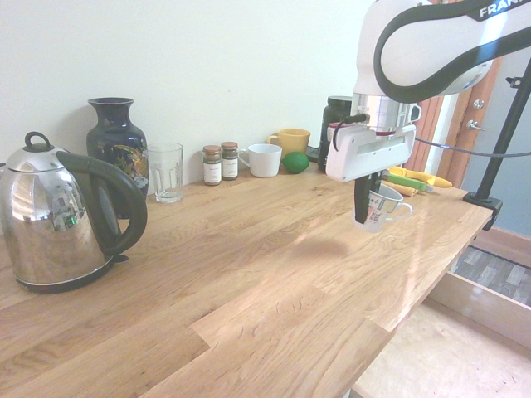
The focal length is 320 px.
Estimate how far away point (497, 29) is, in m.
0.30
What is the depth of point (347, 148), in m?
0.48
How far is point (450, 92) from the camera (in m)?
0.41
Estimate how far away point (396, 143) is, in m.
0.56
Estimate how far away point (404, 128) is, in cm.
53.8
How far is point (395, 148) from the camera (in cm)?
56.0
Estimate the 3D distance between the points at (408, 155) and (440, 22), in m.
0.30
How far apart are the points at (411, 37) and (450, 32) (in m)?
0.04
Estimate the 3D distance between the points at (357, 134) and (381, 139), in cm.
7.2
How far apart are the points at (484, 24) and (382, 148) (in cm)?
24.1
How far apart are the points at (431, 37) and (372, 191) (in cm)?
28.4
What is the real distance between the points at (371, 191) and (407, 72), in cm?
25.1
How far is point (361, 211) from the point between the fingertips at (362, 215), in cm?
1.5
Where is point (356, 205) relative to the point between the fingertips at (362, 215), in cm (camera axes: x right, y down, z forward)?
-1.5, -1.9, -0.9
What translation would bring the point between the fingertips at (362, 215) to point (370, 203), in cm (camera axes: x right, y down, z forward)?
0.8, -2.2, -1.7
